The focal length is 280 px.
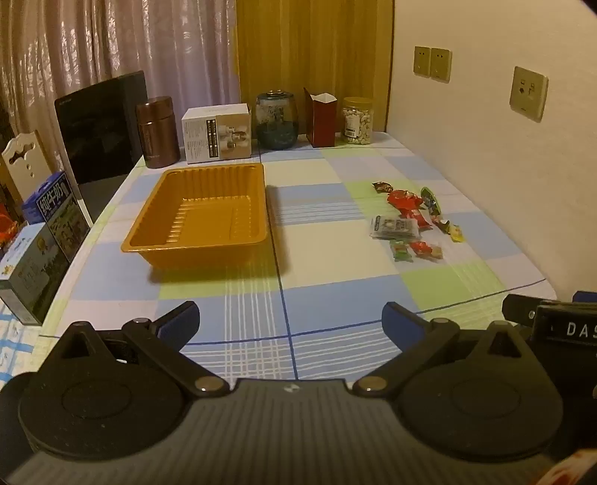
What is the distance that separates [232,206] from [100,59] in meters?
1.519

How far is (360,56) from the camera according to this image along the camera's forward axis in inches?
29.29

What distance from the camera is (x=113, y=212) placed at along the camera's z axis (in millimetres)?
534

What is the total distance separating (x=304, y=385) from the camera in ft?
0.197

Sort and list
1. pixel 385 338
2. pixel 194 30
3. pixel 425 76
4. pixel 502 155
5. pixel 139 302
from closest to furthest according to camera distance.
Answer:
pixel 385 338
pixel 139 302
pixel 502 155
pixel 425 76
pixel 194 30

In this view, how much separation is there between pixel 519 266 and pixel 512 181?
171mm

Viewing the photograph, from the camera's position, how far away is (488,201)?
1.636ft

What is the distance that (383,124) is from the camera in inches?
35.79

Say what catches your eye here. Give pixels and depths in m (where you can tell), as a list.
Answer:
- brown flask (157, 130): 0.655 m
- dark red carton (321, 117): 0.728 m
- empty orange plastic tray (149, 244)
- red candy (425, 249): 0.404 m
- white box (216, 132): 0.681 m
- red packet (407, 203): 0.499 m

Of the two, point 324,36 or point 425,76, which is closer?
point 425,76

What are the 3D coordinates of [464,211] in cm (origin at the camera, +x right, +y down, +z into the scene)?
(37.7, -5.4, 51.8)

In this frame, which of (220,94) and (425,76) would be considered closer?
(425,76)

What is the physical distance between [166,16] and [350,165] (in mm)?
1455

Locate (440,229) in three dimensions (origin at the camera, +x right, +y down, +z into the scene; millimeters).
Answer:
(280, -13, 470)

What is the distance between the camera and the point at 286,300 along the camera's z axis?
358mm

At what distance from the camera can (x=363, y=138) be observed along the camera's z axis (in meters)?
0.799

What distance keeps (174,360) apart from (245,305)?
0.292 m

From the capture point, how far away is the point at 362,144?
0.809m
